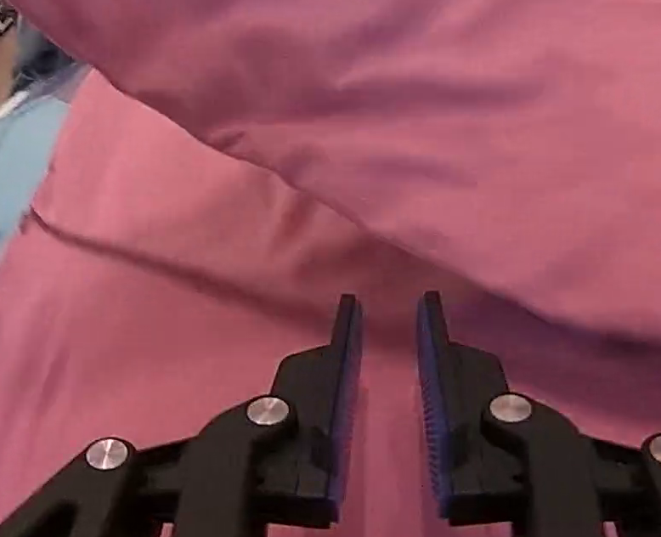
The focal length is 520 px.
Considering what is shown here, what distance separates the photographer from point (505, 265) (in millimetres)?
123

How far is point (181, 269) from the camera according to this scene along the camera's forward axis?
18.9cm

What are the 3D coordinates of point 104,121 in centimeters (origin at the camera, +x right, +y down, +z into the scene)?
(-13.6, -8.1, 28.2)

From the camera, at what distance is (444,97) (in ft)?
0.48

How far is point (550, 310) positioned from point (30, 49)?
0.95 m

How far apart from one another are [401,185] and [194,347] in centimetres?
8.6

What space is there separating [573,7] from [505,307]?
11.5cm

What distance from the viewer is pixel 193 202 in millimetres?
205

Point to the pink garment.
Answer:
(396, 48)

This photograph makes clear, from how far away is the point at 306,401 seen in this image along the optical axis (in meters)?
0.09

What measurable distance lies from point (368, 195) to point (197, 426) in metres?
0.09

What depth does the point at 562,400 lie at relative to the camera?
11.2 centimetres

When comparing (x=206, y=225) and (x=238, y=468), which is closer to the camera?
(x=238, y=468)

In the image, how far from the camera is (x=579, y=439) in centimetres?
6.9

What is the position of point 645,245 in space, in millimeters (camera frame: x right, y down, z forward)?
(75, -3, 109)

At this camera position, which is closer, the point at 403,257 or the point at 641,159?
the point at 641,159

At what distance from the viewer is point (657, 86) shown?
4.94 inches
